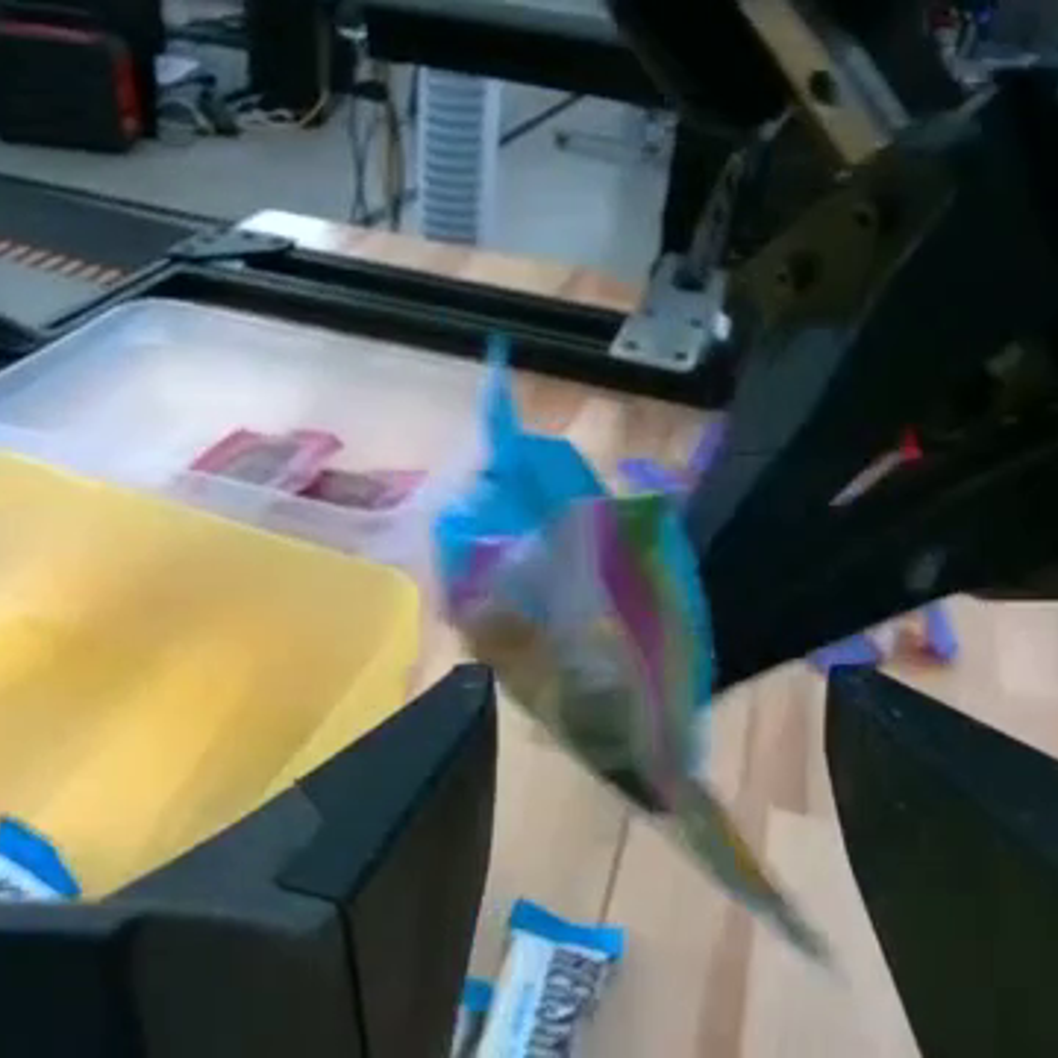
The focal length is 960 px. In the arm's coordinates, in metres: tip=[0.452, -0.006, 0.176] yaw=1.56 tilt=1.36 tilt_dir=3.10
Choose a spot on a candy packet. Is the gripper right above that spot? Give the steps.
Candy packet: at (586, 630)
Where the gripper would land: (666, 704)
Gap right in the image ≈ -0.011 m
Gap up in the image ≈ -0.002 m
Image right, in the arm's axes = (cos(yaw), sin(yaw)) = (cos(1.56), sin(1.56)) = (0.011, 1.000)
Image up, in the arm's axes = (-sin(yaw), cos(yaw)) = (-1.000, 0.011)
Move = gap right × image right + gap up × image up = -0.011 × (0.011, 1.000) + (-0.002) × (-1.000, 0.011) = (0.002, -0.011) m
New position = tip + move = (0.452, -0.006) + (0.002, -0.011) = (0.454, -0.017) m
Length of the move = √(0.002² + (-0.011)²) = 0.011 m
Lined up (within 0.02 m)? 0.011 < 0.02, so yes
